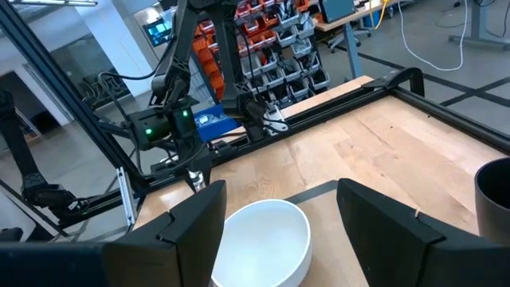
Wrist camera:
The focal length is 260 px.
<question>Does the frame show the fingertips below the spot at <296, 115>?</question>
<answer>yes</answer>
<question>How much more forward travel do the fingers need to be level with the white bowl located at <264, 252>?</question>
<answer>9 in</answer>
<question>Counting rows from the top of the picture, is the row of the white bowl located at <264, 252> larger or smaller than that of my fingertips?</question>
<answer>larger</answer>
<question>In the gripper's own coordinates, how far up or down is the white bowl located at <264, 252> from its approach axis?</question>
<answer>10 in down</answer>
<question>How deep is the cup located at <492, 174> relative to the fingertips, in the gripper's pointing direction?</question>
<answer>5 in</answer>
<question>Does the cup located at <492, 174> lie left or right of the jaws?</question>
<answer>right</answer>
